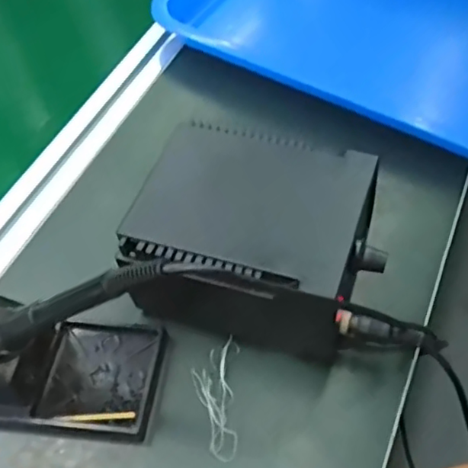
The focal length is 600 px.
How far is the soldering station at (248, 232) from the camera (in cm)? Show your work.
Opposite edges: (125, 213), (385, 266)
True size ≈ 17.6 cm
Size in the image = √((385 - 125)² + (266 - 213)²) = 265 px
Distance from the camera = focal length · true size / size in the image = 600 · 17.6 / 265 = 39.8 cm
